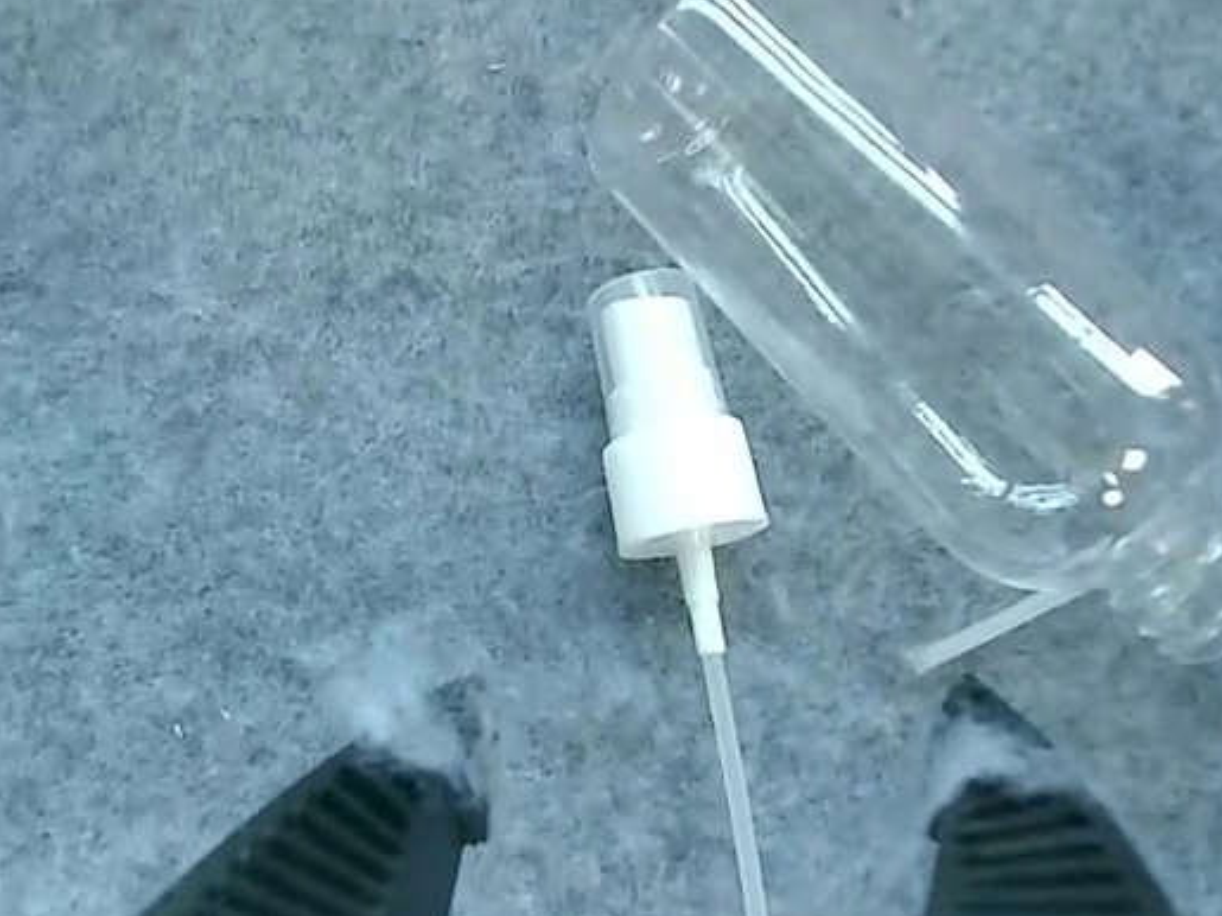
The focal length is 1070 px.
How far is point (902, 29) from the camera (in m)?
0.181
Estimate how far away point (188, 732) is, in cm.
18.1
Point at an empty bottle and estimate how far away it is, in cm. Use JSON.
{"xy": [905, 340], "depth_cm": 17.4}
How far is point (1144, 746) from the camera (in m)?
0.160
